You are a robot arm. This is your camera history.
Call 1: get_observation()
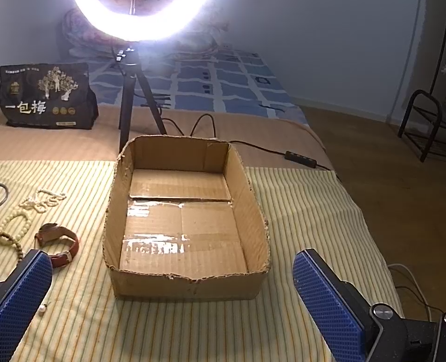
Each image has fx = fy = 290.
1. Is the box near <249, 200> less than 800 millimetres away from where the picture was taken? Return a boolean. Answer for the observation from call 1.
true
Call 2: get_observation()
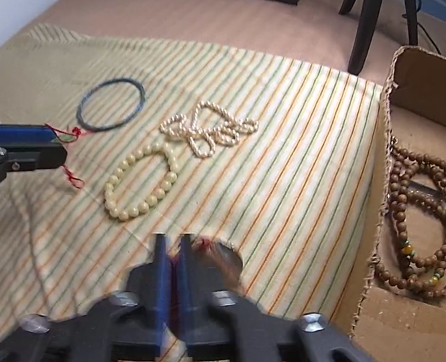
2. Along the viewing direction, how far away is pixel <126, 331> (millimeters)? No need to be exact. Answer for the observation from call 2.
69
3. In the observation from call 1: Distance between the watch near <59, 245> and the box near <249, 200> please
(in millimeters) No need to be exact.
255
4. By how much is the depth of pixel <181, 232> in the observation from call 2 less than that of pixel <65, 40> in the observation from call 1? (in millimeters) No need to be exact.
859
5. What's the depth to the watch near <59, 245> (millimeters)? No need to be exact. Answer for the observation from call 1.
319
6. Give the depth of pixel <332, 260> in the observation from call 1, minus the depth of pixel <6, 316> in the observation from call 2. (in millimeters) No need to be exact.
221
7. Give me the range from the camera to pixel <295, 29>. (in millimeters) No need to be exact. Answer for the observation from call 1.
1541
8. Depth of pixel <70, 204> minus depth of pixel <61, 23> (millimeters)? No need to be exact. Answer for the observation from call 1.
-650
